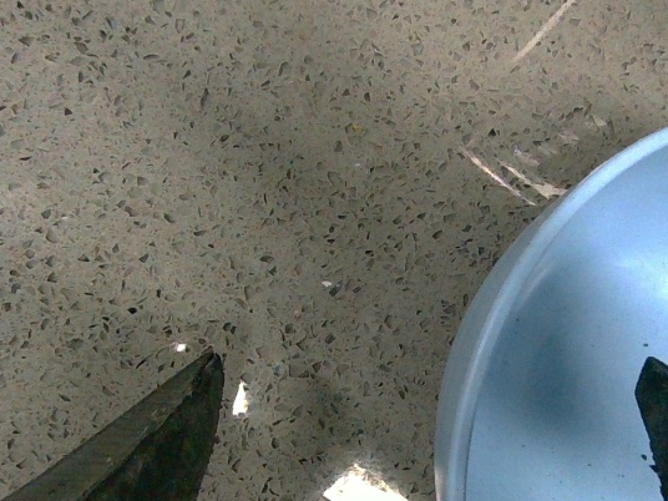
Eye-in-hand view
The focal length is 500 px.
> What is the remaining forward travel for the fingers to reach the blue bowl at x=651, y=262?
41 millimeters
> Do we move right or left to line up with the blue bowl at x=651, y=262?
right
